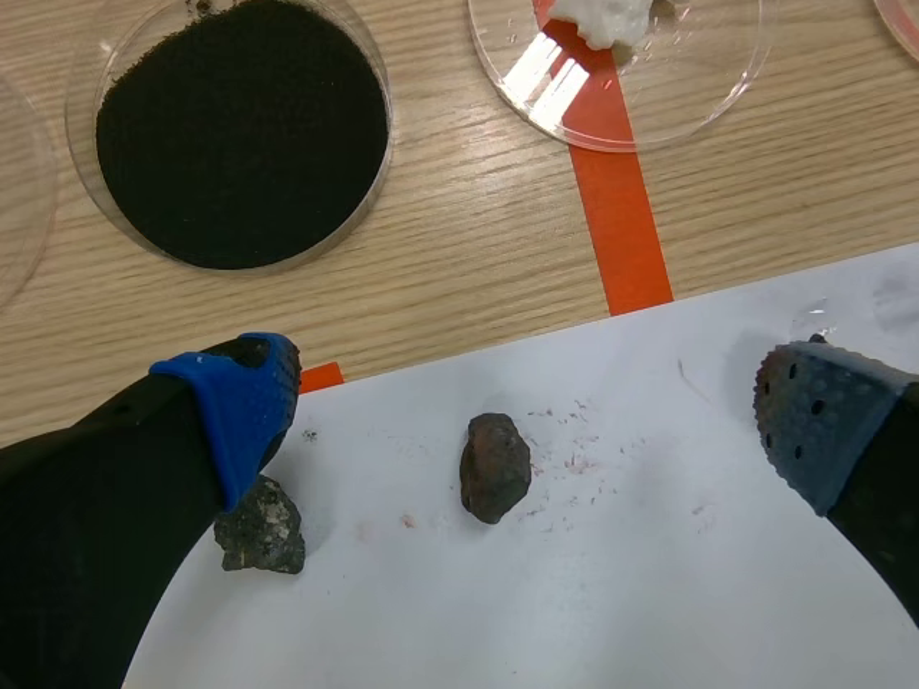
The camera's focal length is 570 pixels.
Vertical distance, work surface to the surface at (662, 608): 0.0 in
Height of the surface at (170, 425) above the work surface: 3.4 in
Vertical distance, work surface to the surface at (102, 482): 3.9 in
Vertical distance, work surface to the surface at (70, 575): 4.1 in
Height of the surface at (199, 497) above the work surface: 3.1 in
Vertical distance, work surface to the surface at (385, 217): 0.0 in
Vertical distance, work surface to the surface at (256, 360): 2.5 in
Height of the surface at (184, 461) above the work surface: 3.3 in
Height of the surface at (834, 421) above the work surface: 3.6 in
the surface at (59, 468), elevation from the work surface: 4.1 in
